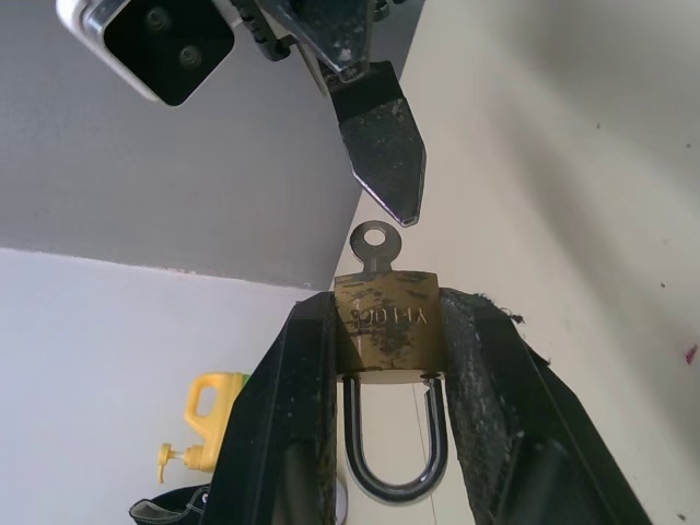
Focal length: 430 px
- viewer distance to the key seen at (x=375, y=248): 10.9 cm
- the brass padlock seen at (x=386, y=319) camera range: 9.1 cm
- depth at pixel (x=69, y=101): 57.6 cm
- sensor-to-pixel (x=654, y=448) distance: 15.4 cm
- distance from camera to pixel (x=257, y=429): 6.2 cm
